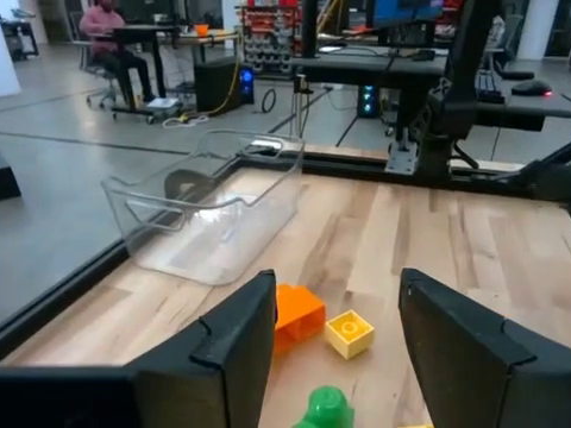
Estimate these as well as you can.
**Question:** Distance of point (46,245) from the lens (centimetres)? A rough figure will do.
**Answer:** 230 centimetres

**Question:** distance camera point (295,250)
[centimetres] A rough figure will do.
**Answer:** 50 centimetres

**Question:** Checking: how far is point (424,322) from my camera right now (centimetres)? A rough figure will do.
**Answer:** 9 centimetres

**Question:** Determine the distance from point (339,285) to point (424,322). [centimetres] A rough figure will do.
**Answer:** 36 centimetres

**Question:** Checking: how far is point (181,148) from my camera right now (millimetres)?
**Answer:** 3757 millimetres

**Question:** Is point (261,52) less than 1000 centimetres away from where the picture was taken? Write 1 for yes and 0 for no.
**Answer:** 1

